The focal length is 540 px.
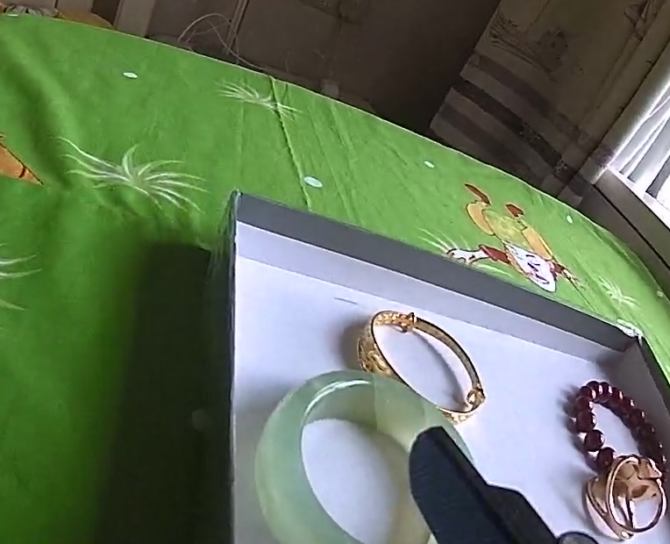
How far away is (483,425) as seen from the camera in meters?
0.225

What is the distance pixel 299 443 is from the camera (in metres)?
0.147

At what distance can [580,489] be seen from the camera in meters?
0.225

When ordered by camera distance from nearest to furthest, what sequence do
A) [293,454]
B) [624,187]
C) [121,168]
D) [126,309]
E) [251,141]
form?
[293,454] → [126,309] → [121,168] → [251,141] → [624,187]

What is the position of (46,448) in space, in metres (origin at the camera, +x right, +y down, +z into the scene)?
(-0.077, 0.050, 0.128)

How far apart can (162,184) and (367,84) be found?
40.32 inches

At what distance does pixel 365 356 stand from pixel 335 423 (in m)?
0.036

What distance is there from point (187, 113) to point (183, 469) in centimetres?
26.3

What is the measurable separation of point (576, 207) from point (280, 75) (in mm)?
679

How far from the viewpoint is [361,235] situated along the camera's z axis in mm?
245

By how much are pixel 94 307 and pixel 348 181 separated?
8.87 inches

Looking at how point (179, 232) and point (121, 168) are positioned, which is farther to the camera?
point (121, 168)

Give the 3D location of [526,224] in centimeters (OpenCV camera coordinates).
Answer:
(18.4, -4.5, 49.1)

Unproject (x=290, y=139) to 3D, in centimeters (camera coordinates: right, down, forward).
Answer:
(-3.0, -9.6, 38.3)

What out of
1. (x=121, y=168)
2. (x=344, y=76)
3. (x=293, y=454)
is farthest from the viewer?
(x=344, y=76)

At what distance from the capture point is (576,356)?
1.048ft

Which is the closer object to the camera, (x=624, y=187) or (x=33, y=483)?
(x=33, y=483)

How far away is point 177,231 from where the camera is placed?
9.11 inches

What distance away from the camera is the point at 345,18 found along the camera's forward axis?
3.577 feet

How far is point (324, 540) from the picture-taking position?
0.127 meters

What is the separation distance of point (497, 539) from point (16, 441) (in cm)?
12.3

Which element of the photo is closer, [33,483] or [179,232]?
[33,483]

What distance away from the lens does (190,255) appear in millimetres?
223
